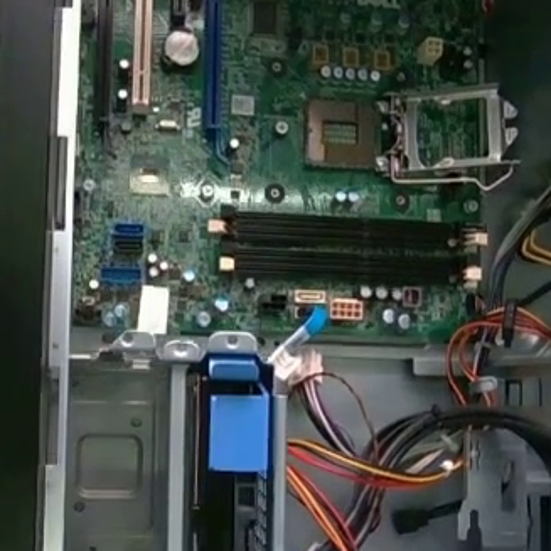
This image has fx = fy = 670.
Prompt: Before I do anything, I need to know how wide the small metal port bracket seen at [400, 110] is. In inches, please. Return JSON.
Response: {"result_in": 2.4}

